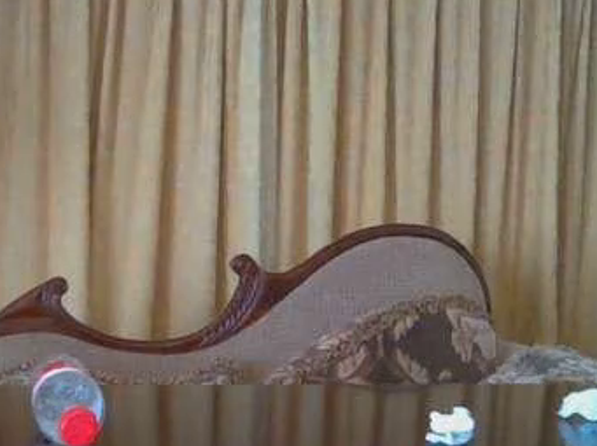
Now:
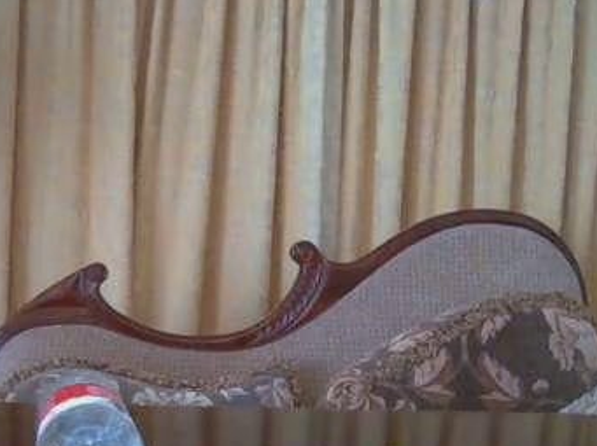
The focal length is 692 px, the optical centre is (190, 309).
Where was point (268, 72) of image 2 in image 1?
[210, 102]
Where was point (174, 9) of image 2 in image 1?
[123, 45]
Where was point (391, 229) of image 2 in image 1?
[323, 241]
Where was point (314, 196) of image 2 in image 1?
[253, 213]
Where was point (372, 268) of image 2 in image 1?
[303, 277]
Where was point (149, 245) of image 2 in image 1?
[105, 260]
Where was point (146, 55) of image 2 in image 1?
[98, 86]
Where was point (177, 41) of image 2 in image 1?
[127, 73]
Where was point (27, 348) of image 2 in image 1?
out of view
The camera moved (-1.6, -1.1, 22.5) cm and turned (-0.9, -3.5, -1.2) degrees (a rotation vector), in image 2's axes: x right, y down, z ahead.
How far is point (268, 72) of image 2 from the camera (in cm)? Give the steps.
Same point in image 1: (210, 102)
Lens distortion: small
With the camera's turn undone = (210, 102) rotated by (0.9, 3.5, 1.2) degrees = (257, 90)
Shift in y = 90 − 72 = 18 px
Pixels from centre = 90 − 309 = -219 px
Depth = (focal length × move down − pixels from centre × move ahead) / shift = (692 × (-1.1) − (-219) × 22.5) / 18 = (-761.2 − (-4927.5)) / 18 = 4166.3 / 18 = 231.5 cm
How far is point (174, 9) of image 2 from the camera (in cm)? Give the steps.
Same point in image 1: (123, 45)
Lens distortion: small
With the camera's turn undone = (123, 45) rotated by (0.9, 3.5, 1.2) degrees = (171, 33)
Shift in y = 33 − 9 = 24 px
Pixels from centre = 33 − 309 = -276 px
Depth = (focal length × move down − pixels from centre × move ahead) / shift = (692 × (-1.1) − (-276) × 22.5) / 24 = (-761.2 − (-6210)) / 24 = 5448.8 / 24 = 227.0 cm
